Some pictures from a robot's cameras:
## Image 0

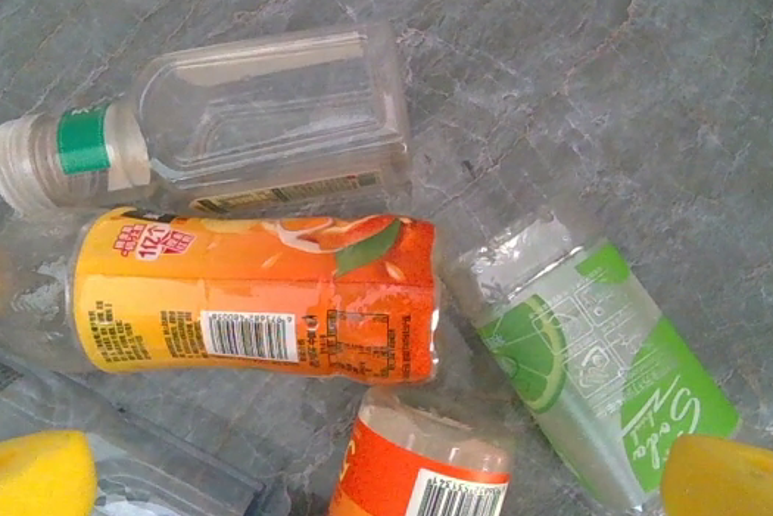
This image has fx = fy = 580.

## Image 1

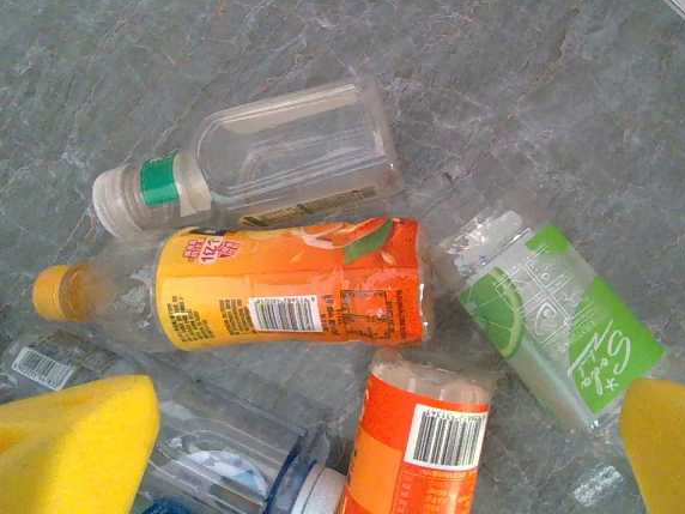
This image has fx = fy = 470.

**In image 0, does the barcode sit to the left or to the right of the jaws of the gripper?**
left

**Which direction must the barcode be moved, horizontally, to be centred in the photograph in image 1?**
left

